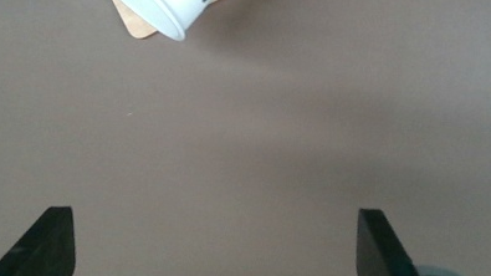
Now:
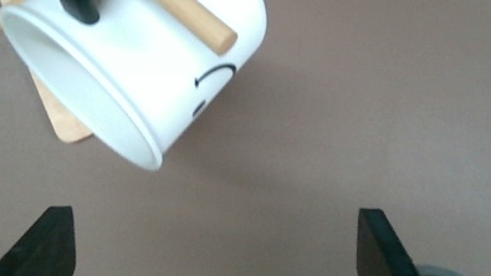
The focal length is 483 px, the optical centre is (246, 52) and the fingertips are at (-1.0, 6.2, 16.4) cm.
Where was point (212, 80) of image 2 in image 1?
out of view
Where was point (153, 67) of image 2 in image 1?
out of view
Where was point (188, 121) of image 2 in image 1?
[200, 6]
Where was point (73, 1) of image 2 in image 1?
out of view
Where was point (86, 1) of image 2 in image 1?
out of view
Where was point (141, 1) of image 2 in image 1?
out of view
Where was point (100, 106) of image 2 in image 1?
[144, 2]
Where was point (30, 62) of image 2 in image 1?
out of view
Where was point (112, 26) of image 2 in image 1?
out of view
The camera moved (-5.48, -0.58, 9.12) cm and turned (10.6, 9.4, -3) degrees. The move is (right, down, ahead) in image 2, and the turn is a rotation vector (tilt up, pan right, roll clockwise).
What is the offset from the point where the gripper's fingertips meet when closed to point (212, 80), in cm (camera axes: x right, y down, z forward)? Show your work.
Match in image 1: out of view, so can't triangulate
Estimated depth ~ 21.2 cm
Right of the camera = (x - centre x) * depth / focal length = (212 - 246) * 21.2 / 483 = -1.5 cm
Down from the camera = (y - centre y) * depth / focal length = (80 - 52) * 21.2 / 483 = 1.2 cm
From the fingertips = (right, down, depth) - fingertips = (-1.5, 1.2, 21.2) - (-1.0, 6.2, 16.4) = (-0.5, -5.0, 4.8) cm
Between the fingers? no
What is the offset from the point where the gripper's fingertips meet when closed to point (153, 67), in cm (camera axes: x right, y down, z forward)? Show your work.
Match in image 1: out of view, so can't triangulate
Estimated depth ~ 18.8 cm
Right of the camera = (x - centre x) * depth / focal length = (153 - 246) * 18.8 / 483 = -3.6 cm
Down from the camera = (y - centre y) * depth / focal length = (67 - 52) * 18.8 / 483 = 0.6 cm
From the fingertips = (right, down, depth) - fingertips = (-3.6, 0.6, 18.8) - (-1.0, 6.2, 16.4) = (-2.6, -5.6, 2.4) cm
Between the fingers? no
